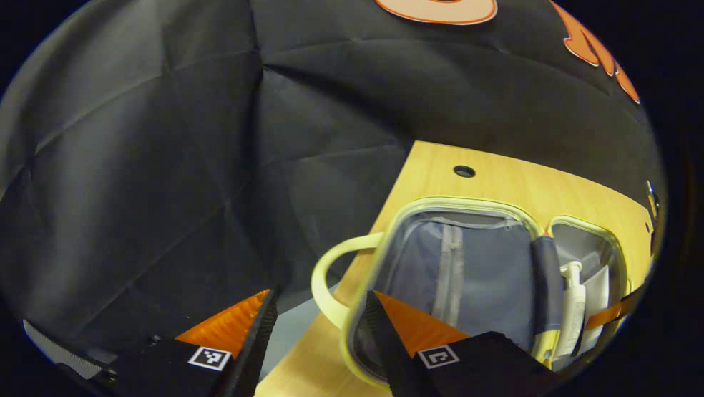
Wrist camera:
> Compute the depth of the suitcase located at x=456, y=208 in camera coordinates.
(a) 50 cm
(b) 35 cm
(b) 35 cm
> Given the spot at x=197, y=97 and the spot at x=463, y=241, return the one farther from the camera.
(a) the spot at x=197, y=97
(b) the spot at x=463, y=241
(a) the spot at x=197, y=97
> Range to the spot at x=459, y=270?
(a) 10 cm
(b) 52 cm
(c) 30 cm
(d) 17 cm
(c) 30 cm
> the depth at the spot at x=155, y=145?
(a) 23 cm
(b) 37 cm
(c) 14 cm
(b) 37 cm
> Who's closer to the camera, the spot at x=370, y=156 or the spot at x=163, y=75?
(a) the spot at x=163, y=75
(b) the spot at x=370, y=156
(a) the spot at x=163, y=75
> Please estimate how far the spot at x=155, y=145 lies from the spot at x=163, y=75.
(a) 13 cm
(b) 20 cm
(b) 20 cm
> What's the distance from my viewpoint to the spot at x=436, y=107?
(a) 52 cm
(b) 74 cm
(a) 52 cm
> Distance, the suitcase located at x=456, y=208 to the spot at x=459, y=270?
(a) 11 cm
(b) 23 cm
(a) 11 cm
